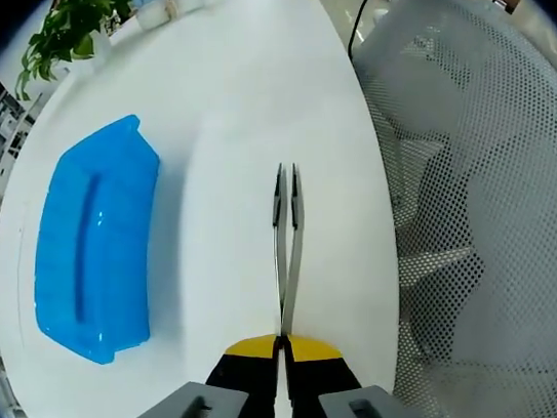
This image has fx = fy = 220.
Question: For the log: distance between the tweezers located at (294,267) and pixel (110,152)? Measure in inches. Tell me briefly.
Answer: Estimated: 7.3 in.

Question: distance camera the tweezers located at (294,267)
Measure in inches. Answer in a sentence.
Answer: That's 5.1 in.

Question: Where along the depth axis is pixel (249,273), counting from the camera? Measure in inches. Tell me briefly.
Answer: Roughly 5.1 in from the viewpoint.

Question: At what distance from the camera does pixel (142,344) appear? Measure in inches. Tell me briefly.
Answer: Depth: 4.5 in.

